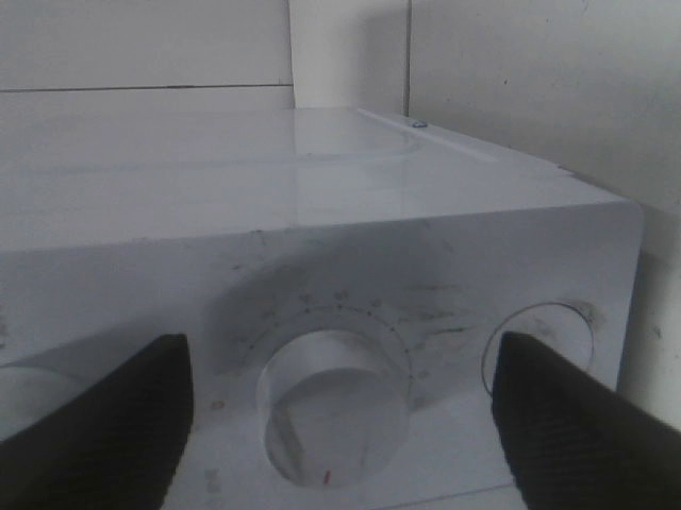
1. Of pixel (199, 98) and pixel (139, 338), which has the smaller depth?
Pixel (139, 338)
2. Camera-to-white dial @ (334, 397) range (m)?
0.126 meters
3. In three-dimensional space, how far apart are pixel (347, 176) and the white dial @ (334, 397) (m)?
0.076 meters
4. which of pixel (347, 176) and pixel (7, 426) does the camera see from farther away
Pixel (347, 176)
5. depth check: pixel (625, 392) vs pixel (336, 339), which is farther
Pixel (625, 392)
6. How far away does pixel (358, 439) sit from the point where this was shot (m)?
0.130 meters
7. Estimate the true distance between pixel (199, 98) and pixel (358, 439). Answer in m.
0.790 meters
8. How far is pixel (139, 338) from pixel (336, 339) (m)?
0.047 meters
